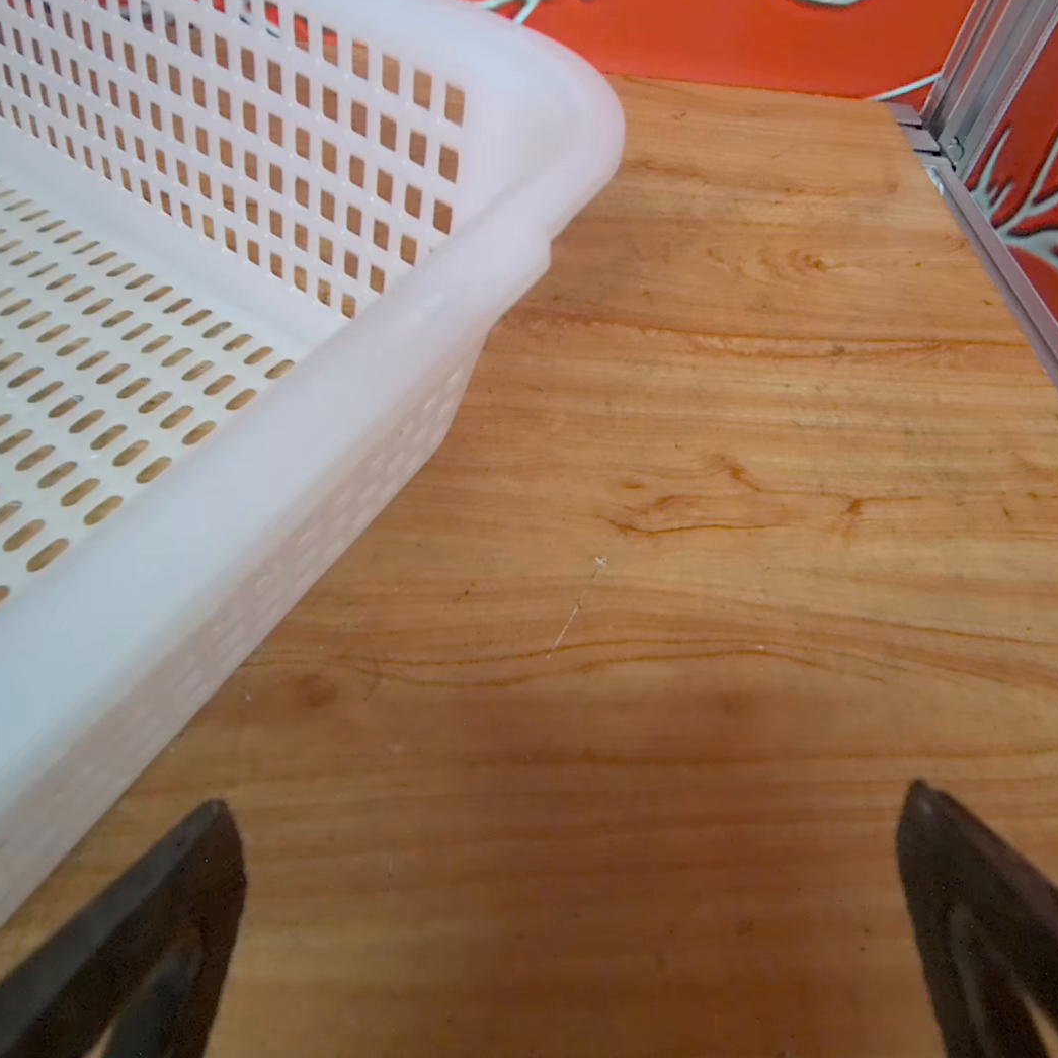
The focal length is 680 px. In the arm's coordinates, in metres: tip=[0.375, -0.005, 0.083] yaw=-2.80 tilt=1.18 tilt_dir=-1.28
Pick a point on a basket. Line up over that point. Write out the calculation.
Basket: at (97, 198)
Where the gripper would land: (540, 922)
Gap right in the image: about -0.177 m
Gap up in the image: about 0.209 m
Image right, in the arm's axes = (cos(yaw), sin(yaw)) = (cos(-2.80), sin(-2.80)) = (-0.942, -0.335)
Image up, in the arm's axes = (-sin(yaw), cos(yaw)) = (0.335, -0.942)
Move = gap right * image right + gap up * image up = -0.177 * (-0.942, -0.335) + 0.209 * (0.335, -0.942) = (0.237, -0.138) m
Target = tip + move = (0.375, -0.005) + (0.237, -0.138) = (0.612, -0.143) m
Length of the move = sqrt(0.237^2 + (-0.138)^2) = 0.274 m
Lined up already (within 0.02 m)? 0.274 >= 0.02, so no
